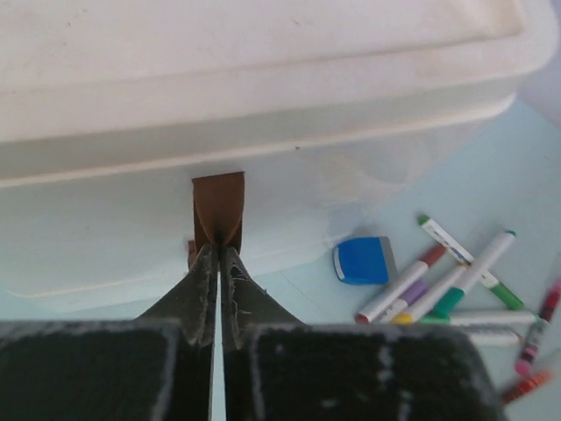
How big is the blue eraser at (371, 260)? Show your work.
Real span: about 5.6 cm
Opposite edges: (334, 262), (392, 259)
Span in the image = sqrt((392 - 334)^2 + (262 - 259)^2) = 58 px
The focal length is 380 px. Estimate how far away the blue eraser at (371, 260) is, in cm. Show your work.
Distance from the camera = focal length * real span / span in the image = 380 * 5.6 / 58 = 36.7 cm
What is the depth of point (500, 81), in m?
0.14
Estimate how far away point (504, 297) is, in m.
0.36
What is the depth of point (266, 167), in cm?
15.2
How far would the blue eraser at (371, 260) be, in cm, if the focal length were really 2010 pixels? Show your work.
Distance from the camera = focal length * real span / span in the image = 2010 * 5.6 / 58 = 194.1 cm
